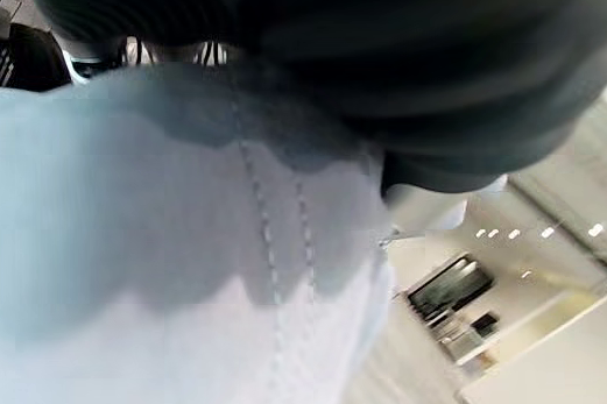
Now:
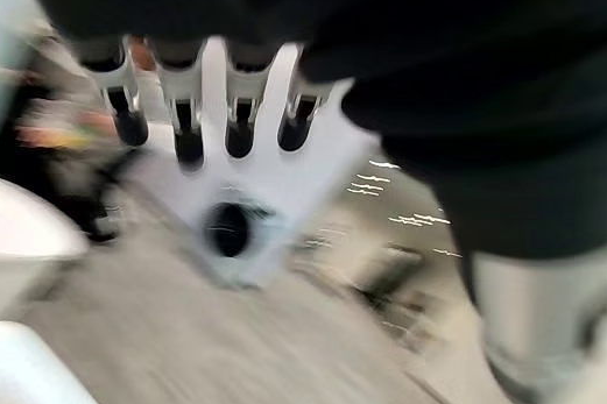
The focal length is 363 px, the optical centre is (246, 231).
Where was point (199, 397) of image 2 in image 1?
hidden
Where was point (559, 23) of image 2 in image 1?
on the gripper
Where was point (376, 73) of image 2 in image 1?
on the gripper
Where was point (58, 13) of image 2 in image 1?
on the gripper
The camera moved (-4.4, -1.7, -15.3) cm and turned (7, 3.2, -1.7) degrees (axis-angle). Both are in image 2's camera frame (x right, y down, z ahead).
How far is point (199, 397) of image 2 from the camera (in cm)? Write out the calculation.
Match in image 1: hidden, so can't triangulate
Depth ≈ 132.4 cm
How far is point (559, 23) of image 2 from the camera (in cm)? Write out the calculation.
Match in image 1: it moves with the camera, so can't triangulate
Depth ≈ 5.4 cm
